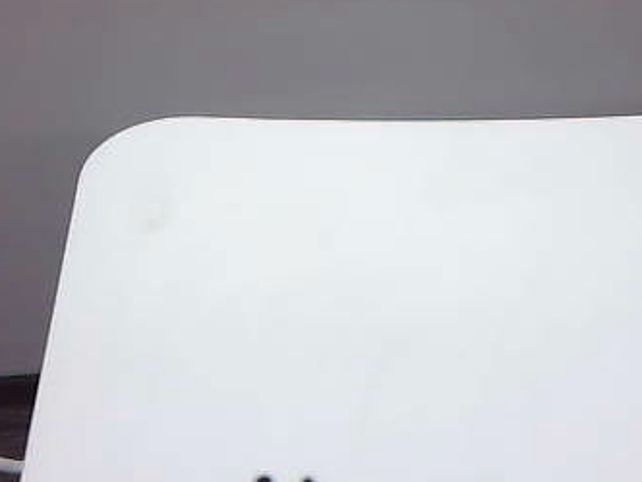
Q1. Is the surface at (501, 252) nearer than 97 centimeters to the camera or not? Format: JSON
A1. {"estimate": true}

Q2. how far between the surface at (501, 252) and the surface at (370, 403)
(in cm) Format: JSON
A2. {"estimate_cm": 10.5}

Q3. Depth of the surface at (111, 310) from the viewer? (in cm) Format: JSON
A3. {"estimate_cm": 38.4}

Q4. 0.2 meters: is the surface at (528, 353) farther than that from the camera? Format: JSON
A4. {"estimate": true}

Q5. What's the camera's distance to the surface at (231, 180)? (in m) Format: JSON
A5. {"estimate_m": 0.446}

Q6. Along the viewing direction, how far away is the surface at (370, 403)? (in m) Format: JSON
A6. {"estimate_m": 0.346}

